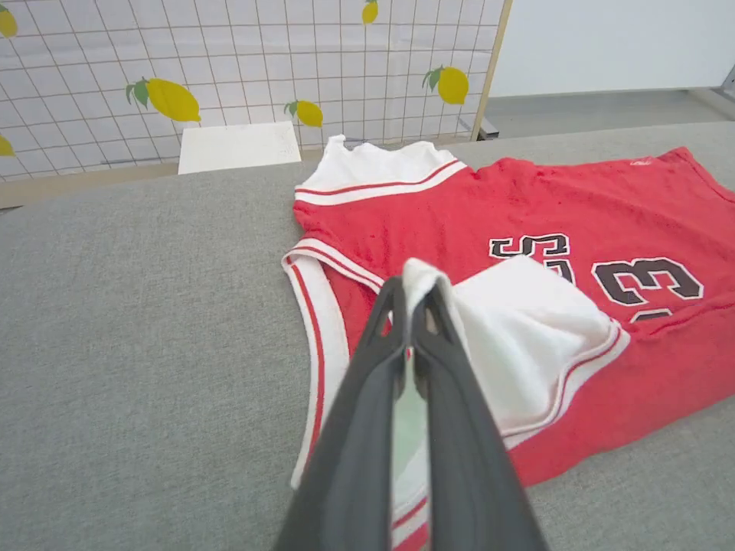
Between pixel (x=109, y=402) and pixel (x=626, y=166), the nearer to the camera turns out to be pixel (x=109, y=402).
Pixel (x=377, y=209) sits 30.3 cm from the camera.
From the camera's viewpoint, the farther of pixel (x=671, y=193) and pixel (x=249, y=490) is pixel (x=671, y=193).
